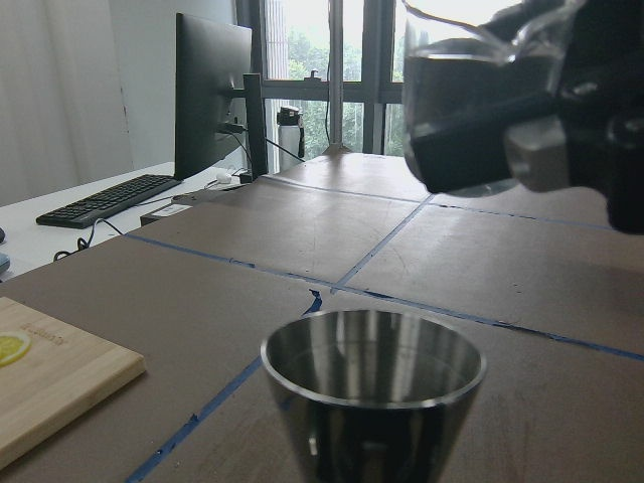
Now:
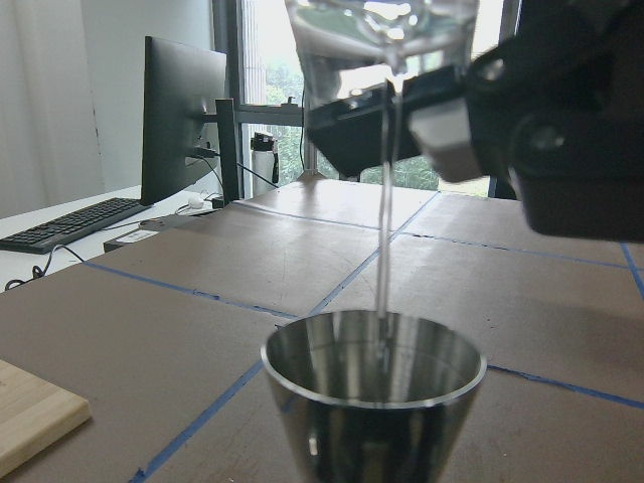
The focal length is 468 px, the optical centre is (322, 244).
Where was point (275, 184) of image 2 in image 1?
[301, 158]
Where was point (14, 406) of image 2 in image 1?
[78, 360]
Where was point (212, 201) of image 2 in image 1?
[240, 176]
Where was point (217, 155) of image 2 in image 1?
[245, 130]
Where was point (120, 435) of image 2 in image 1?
[173, 385]
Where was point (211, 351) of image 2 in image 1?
[251, 314]
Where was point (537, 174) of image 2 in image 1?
moved
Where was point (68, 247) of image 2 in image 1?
[108, 220]
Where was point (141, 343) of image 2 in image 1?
[185, 307]
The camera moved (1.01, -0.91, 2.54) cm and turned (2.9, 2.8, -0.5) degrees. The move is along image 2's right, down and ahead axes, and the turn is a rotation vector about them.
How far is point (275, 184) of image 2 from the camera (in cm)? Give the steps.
In image 1: (301, 158)
Lens distortion: small
Corrected for the turn = (301, 158) rotated by (-2.9, -2.8, 0.5) degrees = (279, 182)
Parallax in x = 279 - 275 = 4 px, too small to triangulate
Estimated depth ≈ 135.5 cm
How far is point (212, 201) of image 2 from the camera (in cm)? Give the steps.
In image 1: (240, 176)
Lens distortion: small
Corrected for the turn = (240, 176) rotated by (-2.9, -2.8, 0.5) degrees = (217, 199)
Parallax in x = 217 - 212 = 5 px, too small to triangulate
Estimated depth ≈ 144.0 cm
